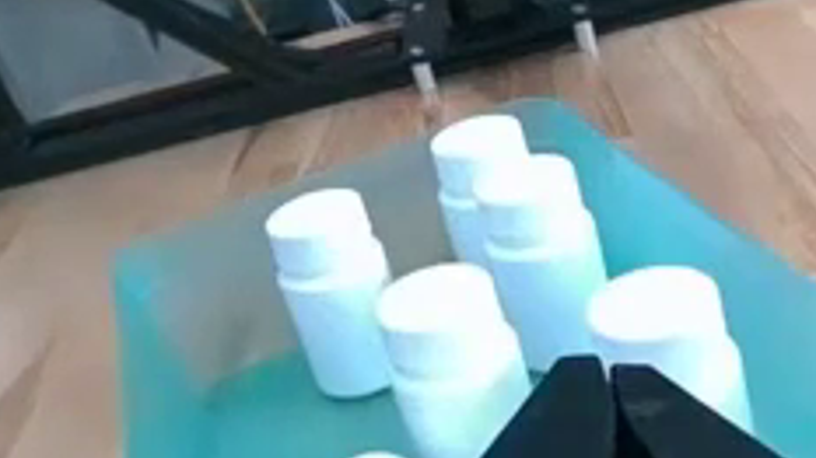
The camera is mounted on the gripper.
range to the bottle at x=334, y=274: 40 cm
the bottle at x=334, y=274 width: 4 cm
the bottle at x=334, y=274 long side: 8 cm
